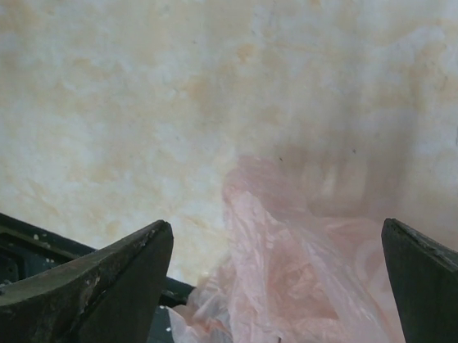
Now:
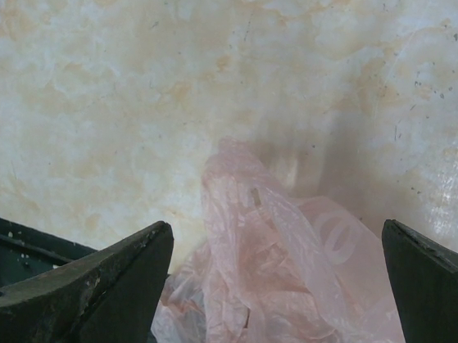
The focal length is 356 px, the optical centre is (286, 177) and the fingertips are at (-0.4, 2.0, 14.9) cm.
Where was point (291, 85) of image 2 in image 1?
[326, 77]
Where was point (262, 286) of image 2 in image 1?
[295, 311]
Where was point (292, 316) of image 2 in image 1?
out of view
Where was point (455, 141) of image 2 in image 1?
out of view
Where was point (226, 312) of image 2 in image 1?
[255, 335]
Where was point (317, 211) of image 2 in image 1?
[360, 237]
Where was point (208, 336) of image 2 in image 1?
out of view
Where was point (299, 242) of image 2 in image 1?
[330, 274]
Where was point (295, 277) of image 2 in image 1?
[333, 301]
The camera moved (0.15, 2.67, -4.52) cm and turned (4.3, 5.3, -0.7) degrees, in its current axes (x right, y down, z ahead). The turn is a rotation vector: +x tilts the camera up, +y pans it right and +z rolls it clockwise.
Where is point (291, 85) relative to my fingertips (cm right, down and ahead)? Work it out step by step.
Same point in image 1: (326, 77)
Lens distortion: small
With the camera's turn undone = (326, 77) rotated by (-4.3, -5.3, 0.7) degrees = (293, 106)
Parallax in y = 106 - 85 = 21 px
Pixels from centre = 106 - 177 = -71 px
Depth = (focal length * move down - pixels from centre * move ahead) / parallax = (356 * 2.67 - (-71) * (-4.52)) / 21 = (950.52 - 320.92) / 21 = 629.6 / 21 = 30.0 cm
Right of the camera = (x - centre x) * depth / focal length = (291 - 286) * 30.0 / 356 = 0.4 cm
Down from the camera = (y - centre y) * depth / focal length = (85 - 177) * 30.0 / 356 = -7.8 cm
Offset = (right, down, depth) - fingertips = (0.4, -7.8, 30.0) - (-0.4, 2.0, 14.9) = (0.8, -9.8, 15.1) cm
Would closing now pinch that exact spot? no
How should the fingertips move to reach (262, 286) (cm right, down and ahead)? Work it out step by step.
Same point in image 1: (295, 311)
Lens distortion: small
With the camera's turn undone = (295, 311) rotated by (-4.3, -5.3, 0.7) degrees = (260, 343)
Parallax in y = 343 - 286 = 57 px
Pixels from centre = 343 - 177 = 166 px
Depth = (focal length * move down - pixels from centre * move ahead) / parallax = (356 * 2.67 - 166 * (-4.52)) / 57 = (950.52 - (-750.32)) / 57 = 1700.84 / 57 = 29.8 cm
Right of the camera = (x - centre x) * depth / focal length = (262 - 286) * 29.8 / 356 = -2.0 cm
Down from the camera = (y - centre y) * depth / focal length = (286 - 177) * 29.8 / 356 = 9.1 cm
Offset = (right, down, depth) - fingertips = (-2.0, 9.1, 29.8) - (-0.4, 2.0, 14.9) = (-1.6, 7.1, 14.9) cm
Would closing now pinch that exact spot? no
